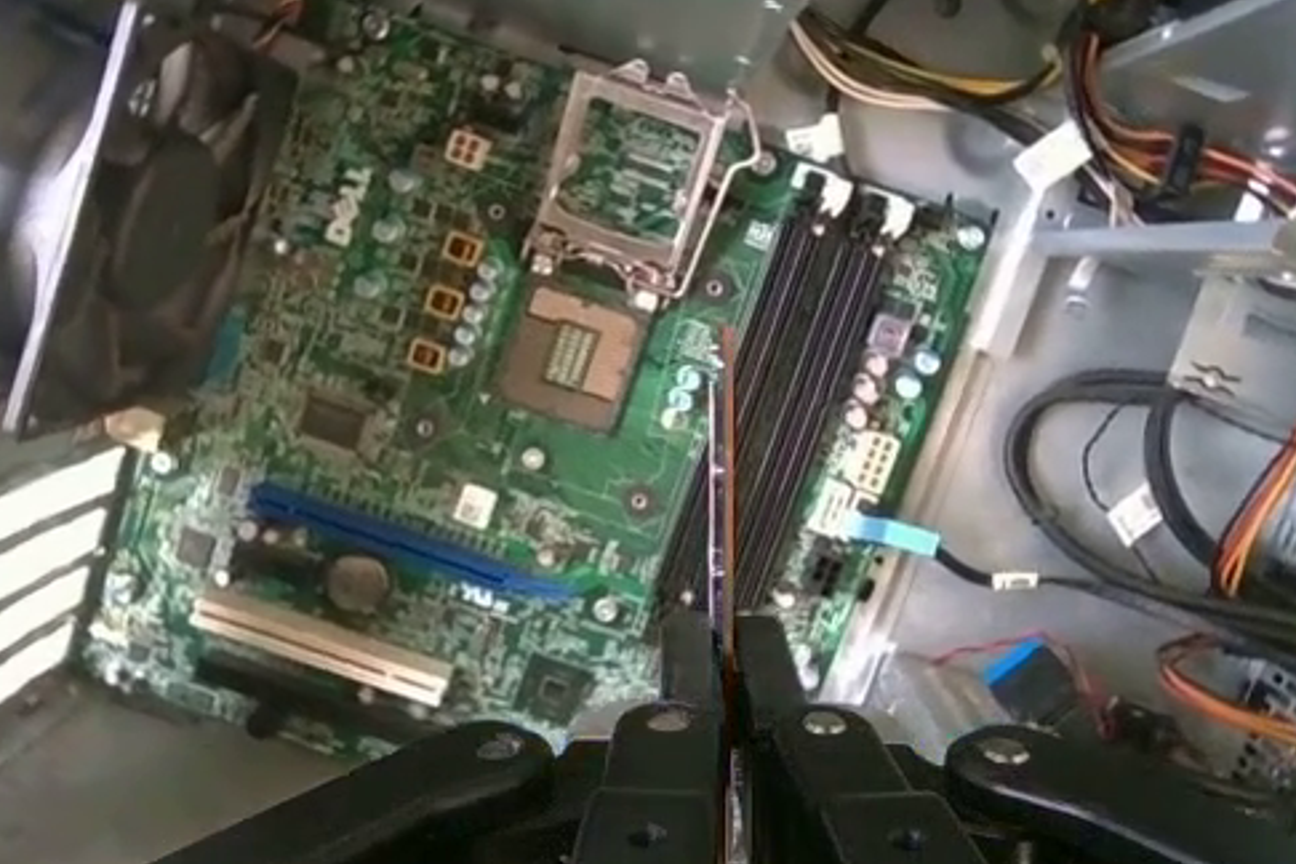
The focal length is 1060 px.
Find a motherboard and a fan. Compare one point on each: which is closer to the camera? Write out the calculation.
Motherboard: pixel (420, 516), depth ≈ 35.4 cm
Fan: pixel (100, 182), depth ≈ 20.9 cm
Comparison: 20.9 < 35.4
Closer to the camera: fan
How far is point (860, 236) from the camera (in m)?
0.332
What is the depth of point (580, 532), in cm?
35.5
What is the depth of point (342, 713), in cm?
35.4
